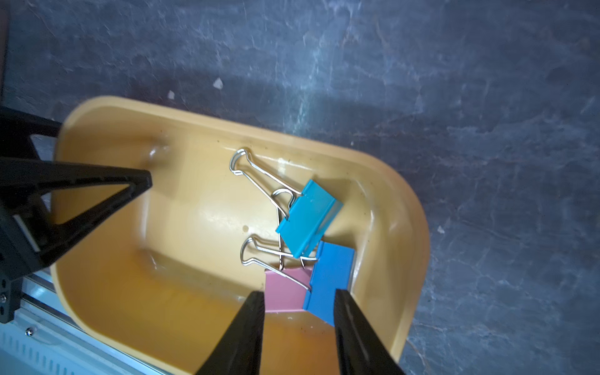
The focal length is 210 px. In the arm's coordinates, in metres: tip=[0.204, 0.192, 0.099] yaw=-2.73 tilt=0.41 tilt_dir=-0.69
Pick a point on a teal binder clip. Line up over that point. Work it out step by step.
Teal binder clip: at (309, 217)
Spot straight below the gripper: (315, 242)
Gap right in the image ≈ -0.006 m
Gap up in the image ≈ 0.019 m
Image right, in the arm's axes = (cos(yaw), sin(yaw)) = (cos(-2.73), sin(-2.73)) = (-0.916, -0.400)
Image up, in the arm's axes = (-sin(yaw), cos(yaw)) = (0.400, -0.916)
Move = gap right * image right + gap up * image up = -0.006 * (-0.916, -0.400) + 0.019 * (0.400, -0.916) = (0.013, -0.015) m
Target = tip + move = (0.204, 0.192) + (0.013, -0.015) = (0.217, 0.177) m
Length of the move = sqrt(0.013^2 + (-0.015)^2) = 0.01985 m
Lined up already (within 0.02 m)? 0.01985 < 0.02, so yes
